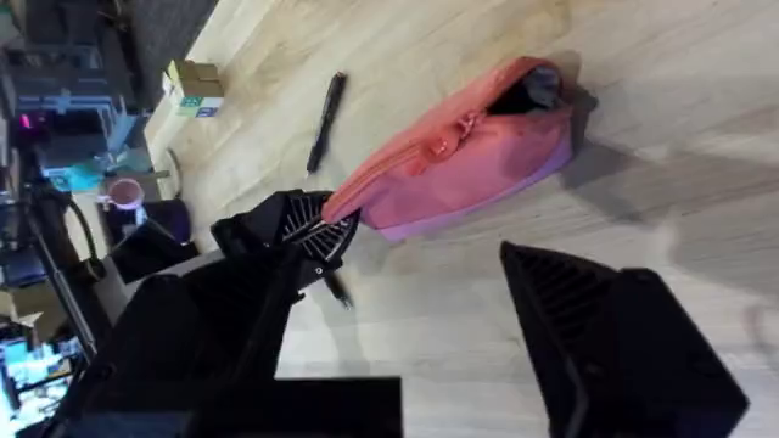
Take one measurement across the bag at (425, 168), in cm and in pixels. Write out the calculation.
True size ≈ 21.3 cm
Opposite edges: (323, 220), (564, 100)
Size in pixels = √((564 − 323)² + (220 − 100)²) = 269 px
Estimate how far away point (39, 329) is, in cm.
219.2
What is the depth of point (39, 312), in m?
2.08
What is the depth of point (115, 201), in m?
0.83
